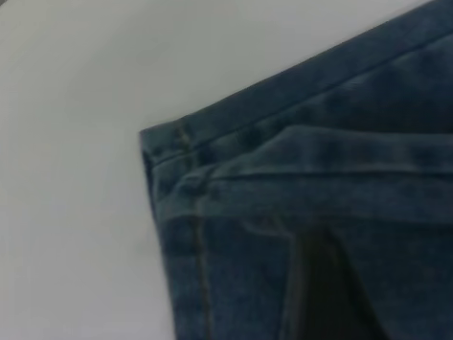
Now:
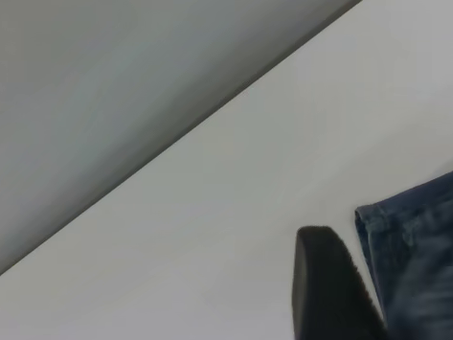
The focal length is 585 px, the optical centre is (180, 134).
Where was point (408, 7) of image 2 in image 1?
out of view
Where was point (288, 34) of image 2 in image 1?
out of view
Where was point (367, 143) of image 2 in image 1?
out of view
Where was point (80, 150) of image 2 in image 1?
out of view
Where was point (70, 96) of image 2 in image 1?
out of view
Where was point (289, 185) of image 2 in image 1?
out of view
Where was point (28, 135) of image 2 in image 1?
out of view
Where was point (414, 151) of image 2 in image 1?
out of view
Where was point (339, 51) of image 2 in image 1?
out of view
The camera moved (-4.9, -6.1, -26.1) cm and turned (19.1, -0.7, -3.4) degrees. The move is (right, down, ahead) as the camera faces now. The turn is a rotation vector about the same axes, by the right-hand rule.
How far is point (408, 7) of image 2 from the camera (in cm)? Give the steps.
Match in image 1: out of view, so can't triangulate
Depth ≈ 45.0 cm
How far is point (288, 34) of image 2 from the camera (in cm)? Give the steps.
Match in image 1: out of view, so can't triangulate
Depth ≈ 54.6 cm
